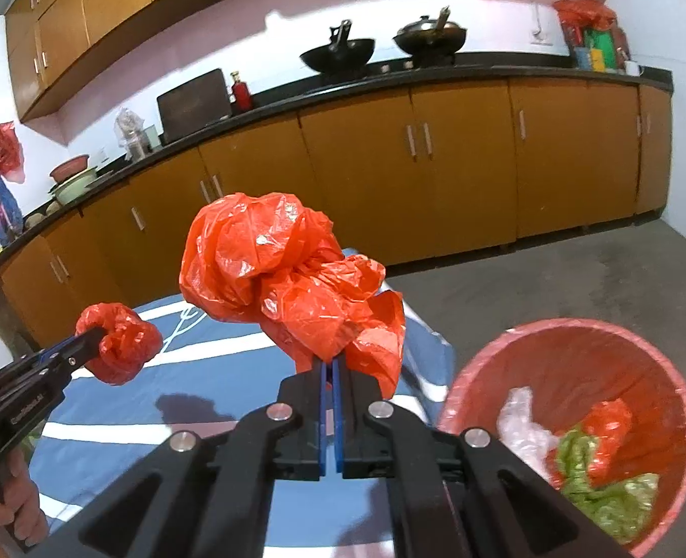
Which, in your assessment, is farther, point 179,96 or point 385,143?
point 179,96

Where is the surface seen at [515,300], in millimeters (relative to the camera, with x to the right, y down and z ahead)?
(613, 77, 982)

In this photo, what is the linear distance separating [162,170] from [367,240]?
846mm

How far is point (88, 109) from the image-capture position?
4.136 feet

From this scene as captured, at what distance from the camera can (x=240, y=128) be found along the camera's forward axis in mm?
931

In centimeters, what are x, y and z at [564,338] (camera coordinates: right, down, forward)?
(24.6, 6.6, 27.7)

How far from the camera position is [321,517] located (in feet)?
0.599

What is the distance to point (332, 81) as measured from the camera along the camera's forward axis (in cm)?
107.5

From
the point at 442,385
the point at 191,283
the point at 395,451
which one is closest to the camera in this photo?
the point at 395,451

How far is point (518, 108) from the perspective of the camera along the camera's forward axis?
85.8 cm

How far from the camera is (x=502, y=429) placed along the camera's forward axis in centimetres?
26.5

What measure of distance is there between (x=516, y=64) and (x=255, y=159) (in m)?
1.434

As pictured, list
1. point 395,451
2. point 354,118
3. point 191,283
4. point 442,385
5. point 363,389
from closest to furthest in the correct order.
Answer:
point 395,451, point 363,389, point 191,283, point 442,385, point 354,118

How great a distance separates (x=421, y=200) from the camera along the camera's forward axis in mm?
1075

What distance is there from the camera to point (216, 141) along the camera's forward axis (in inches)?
37.40

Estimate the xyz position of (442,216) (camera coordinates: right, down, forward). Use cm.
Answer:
(37.4, -23.1, 110.8)

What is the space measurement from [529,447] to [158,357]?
479mm

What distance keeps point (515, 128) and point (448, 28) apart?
0.458m

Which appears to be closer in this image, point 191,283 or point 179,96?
point 191,283

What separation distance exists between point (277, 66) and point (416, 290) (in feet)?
4.082

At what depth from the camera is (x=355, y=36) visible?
1.164 m

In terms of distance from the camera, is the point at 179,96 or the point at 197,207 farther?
the point at 179,96

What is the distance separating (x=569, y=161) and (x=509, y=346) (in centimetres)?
113.2
